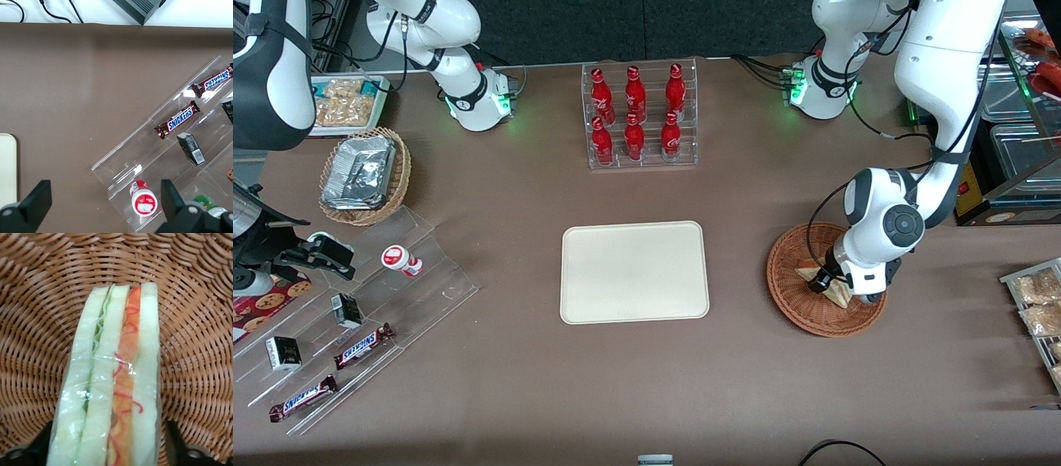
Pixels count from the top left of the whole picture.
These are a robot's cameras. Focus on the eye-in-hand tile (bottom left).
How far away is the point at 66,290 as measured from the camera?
17.9cm

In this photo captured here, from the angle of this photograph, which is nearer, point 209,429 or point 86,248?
point 86,248

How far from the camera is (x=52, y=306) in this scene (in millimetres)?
181

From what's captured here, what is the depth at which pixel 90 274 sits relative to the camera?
17.4 centimetres

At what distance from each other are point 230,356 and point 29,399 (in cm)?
17.4

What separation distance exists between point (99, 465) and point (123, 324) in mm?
76

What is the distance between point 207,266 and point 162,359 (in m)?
0.077

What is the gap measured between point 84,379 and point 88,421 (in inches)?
0.87

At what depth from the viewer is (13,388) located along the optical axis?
0.197m

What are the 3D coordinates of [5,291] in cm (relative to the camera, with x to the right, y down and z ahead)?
(-8.5, -4.4, 17.9)

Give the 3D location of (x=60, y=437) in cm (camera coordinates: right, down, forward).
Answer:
(-2.6, 4.2, 10.7)

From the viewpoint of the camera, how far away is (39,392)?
19.8 centimetres

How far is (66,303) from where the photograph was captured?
182 millimetres

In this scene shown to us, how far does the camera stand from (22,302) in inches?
7.26

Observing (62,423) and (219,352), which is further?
(219,352)

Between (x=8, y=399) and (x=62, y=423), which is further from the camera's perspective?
(x=8, y=399)

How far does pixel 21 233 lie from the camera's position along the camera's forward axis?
0.154 meters

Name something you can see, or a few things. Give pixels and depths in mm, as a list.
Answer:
- wrapped sandwich (112, 388): 114 mm
- reddish-brown wicker basket (222, 330): 175 mm
